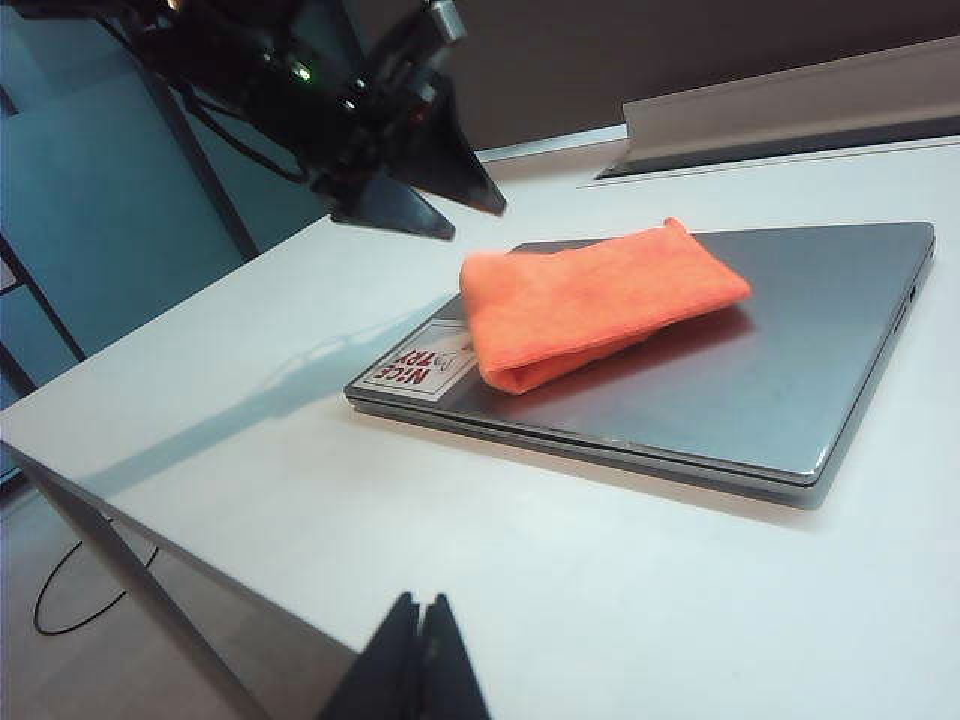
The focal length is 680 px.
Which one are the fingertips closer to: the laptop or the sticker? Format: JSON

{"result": "laptop"}

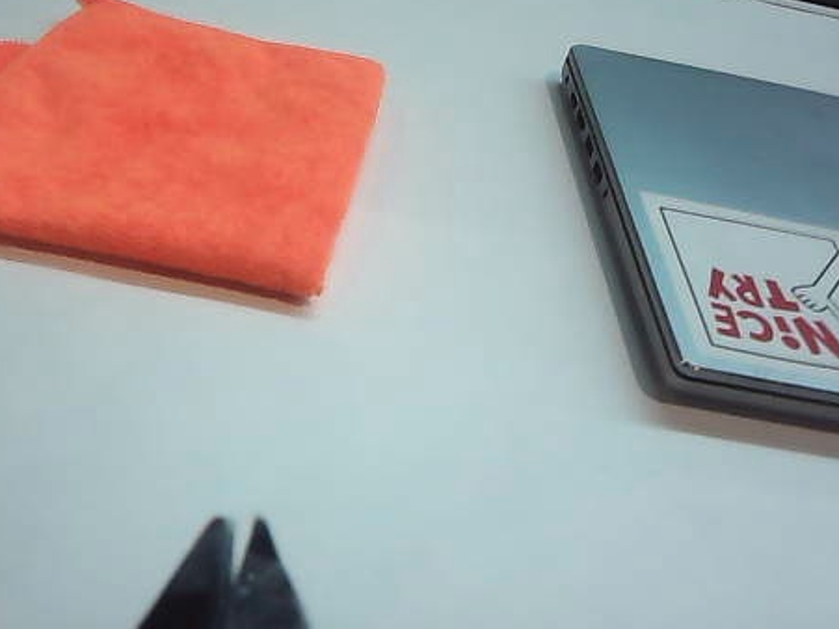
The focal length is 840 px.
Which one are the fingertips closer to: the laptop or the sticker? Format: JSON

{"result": "sticker"}

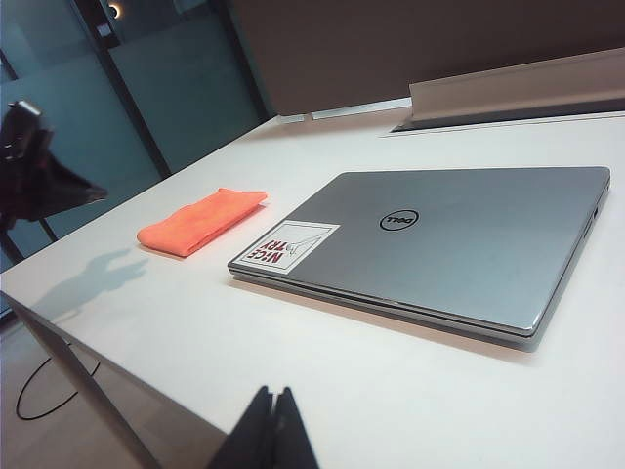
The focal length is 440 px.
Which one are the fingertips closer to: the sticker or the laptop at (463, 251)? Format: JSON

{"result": "laptop"}

